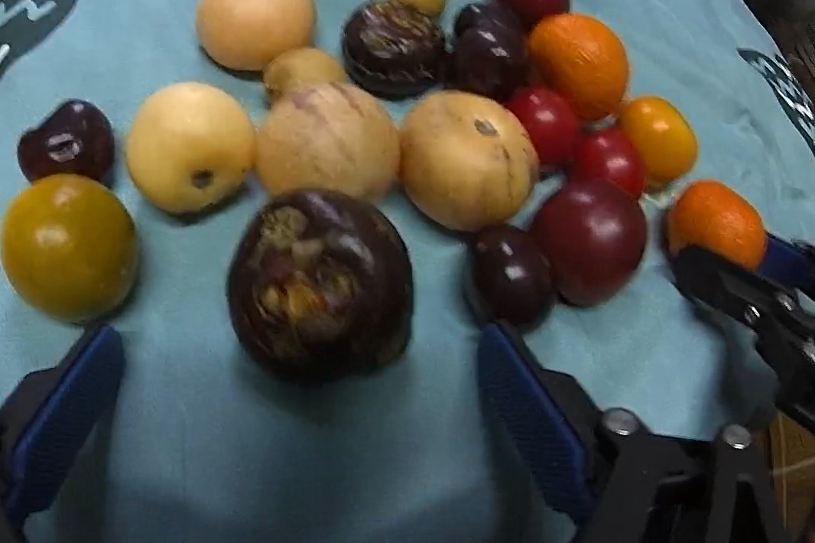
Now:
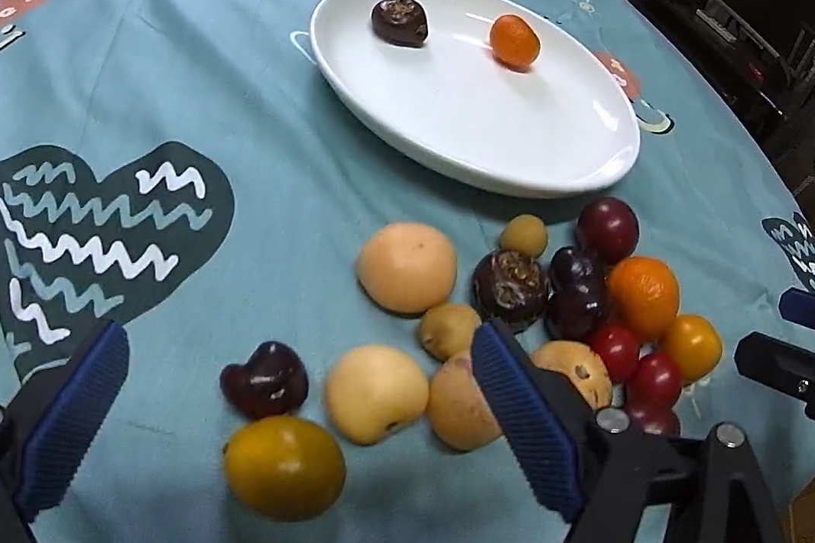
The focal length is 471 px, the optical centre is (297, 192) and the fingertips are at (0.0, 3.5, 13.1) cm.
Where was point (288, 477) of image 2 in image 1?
[49, 248]
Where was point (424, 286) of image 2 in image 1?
[266, 28]
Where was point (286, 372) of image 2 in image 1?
[81, 128]
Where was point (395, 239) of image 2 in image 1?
out of view
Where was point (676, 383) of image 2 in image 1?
[637, 174]
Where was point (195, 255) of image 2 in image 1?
[26, 41]
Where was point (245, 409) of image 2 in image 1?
[35, 175]
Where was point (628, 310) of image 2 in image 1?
[556, 69]
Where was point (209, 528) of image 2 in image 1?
out of view
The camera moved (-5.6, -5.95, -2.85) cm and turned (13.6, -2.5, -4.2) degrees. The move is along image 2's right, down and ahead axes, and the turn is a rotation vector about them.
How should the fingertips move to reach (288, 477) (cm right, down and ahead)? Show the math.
In image 1: (49, 248)
Lens distortion: too large to triangulate
Depth by eye: about 13.0 cm
Right of the camera: about -0.3 cm
Down from the camera: about 9.0 cm
Offset = (right, down, depth) - fingertips = (-0.3, 9.0, 13.0) - (0.0, 3.5, 13.1) = (-0.3, 5.5, -0.1) cm
Between the fingers? no
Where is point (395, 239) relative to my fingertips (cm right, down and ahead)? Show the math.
In image 1: out of view, so can't triangulate
Depth by eye: about 20.3 cm
Right of the camera = (x - centre x) * depth / focal length = (395 - 297) * 20.3 / 471 = 4.2 cm
Down from the camera = (y - centre y) * depth / focal length = (239 - 192) * 20.3 / 471 = 2.0 cm
Offset = (right, down, depth) - fingertips = (4.2, 2.0, 20.3) - (0.0, 3.5, 13.1) = (4.2, -1.5, 7.2) cm
Between the fingers? no
